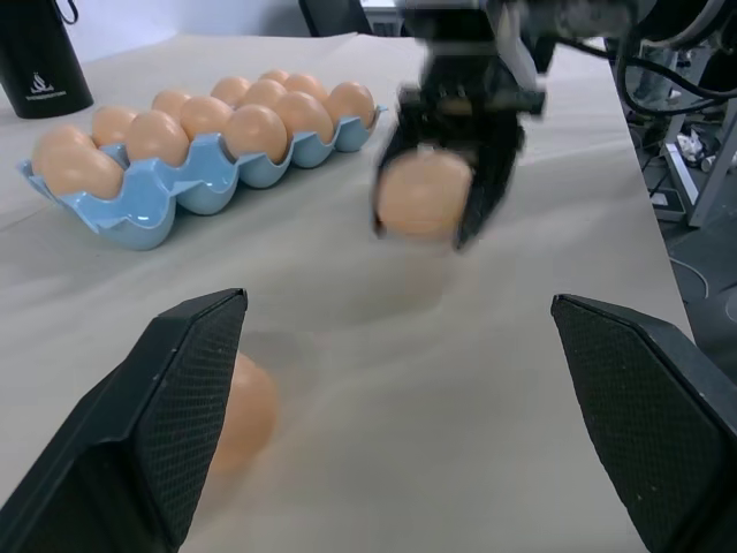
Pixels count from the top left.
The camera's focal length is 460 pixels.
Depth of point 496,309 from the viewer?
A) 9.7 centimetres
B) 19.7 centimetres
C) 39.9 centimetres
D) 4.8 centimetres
B
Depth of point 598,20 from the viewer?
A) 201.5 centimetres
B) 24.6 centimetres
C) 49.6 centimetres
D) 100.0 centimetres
B
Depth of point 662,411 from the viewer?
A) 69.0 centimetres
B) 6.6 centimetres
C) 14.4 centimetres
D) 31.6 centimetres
B
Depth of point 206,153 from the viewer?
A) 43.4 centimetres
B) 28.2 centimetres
B
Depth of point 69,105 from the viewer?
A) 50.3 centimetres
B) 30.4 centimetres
A
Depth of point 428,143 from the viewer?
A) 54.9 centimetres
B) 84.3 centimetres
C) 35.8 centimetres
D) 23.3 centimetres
D
